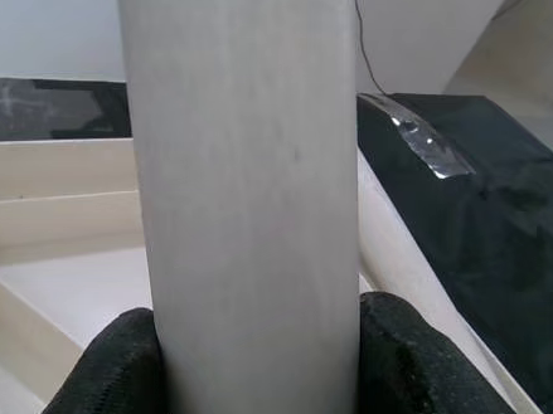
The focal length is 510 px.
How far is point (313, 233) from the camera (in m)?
0.074
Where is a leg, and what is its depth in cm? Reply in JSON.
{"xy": [246, 222], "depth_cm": 7.2}
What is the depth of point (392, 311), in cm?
8.2
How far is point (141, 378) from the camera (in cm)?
7.6
